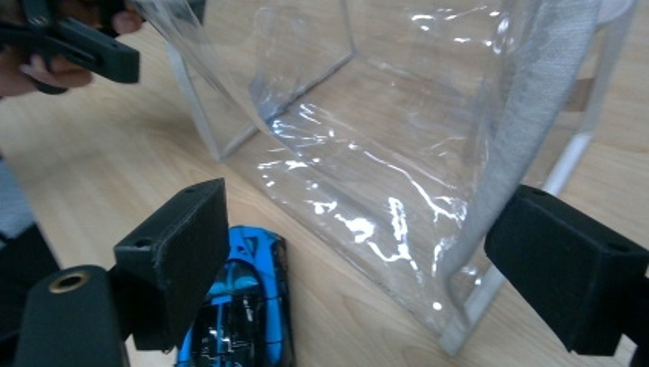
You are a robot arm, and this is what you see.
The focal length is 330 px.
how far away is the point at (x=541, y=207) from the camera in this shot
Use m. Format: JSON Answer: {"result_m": 0.077}
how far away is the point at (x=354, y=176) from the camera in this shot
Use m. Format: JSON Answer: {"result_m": 0.276}
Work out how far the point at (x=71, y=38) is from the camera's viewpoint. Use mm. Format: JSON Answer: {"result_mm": 182}
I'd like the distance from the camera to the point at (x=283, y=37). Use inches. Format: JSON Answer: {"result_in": 17.4}
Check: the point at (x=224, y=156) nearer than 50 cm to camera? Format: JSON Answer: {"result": true}
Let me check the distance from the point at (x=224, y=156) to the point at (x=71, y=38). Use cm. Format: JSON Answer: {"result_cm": 15.1}
